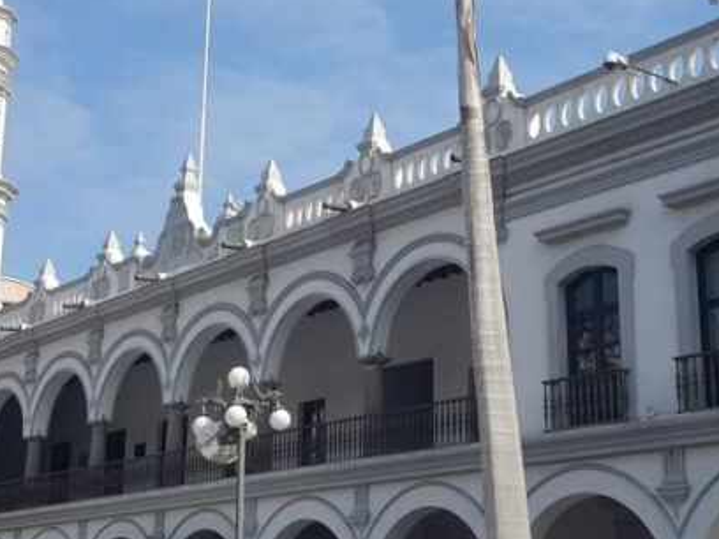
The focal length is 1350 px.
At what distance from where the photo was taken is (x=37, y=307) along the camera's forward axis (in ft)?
94.3

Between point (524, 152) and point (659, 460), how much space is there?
4420 millimetres

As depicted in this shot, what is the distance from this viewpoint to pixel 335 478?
764 inches

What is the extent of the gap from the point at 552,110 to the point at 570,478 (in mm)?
4752

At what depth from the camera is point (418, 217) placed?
18928 mm

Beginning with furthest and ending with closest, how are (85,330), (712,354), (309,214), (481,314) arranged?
1. (85,330)
2. (309,214)
3. (712,354)
4. (481,314)

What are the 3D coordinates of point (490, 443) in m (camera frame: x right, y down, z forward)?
(0.96, 1.27, 9.85)

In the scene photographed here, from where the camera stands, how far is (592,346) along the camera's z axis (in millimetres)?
16437

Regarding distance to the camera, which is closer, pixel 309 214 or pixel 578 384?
pixel 578 384

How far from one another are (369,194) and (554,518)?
605cm

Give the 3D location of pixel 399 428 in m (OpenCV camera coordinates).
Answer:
(0.57, 2.27, 19.25)

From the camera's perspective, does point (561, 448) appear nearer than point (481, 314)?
No

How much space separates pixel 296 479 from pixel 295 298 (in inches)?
114

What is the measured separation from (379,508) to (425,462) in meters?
1.24

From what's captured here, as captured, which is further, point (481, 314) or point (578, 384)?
point (578, 384)

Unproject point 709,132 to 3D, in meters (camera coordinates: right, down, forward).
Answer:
(4.01, -1.56, 15.24)

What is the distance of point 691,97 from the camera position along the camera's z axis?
15238 millimetres

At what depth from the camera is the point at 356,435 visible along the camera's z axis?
19712 millimetres

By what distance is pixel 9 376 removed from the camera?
96.1 feet

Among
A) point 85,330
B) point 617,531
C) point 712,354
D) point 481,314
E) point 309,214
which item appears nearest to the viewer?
point 481,314

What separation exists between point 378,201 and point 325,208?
3.83 feet

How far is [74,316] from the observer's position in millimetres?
26788

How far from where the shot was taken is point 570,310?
16.8 m
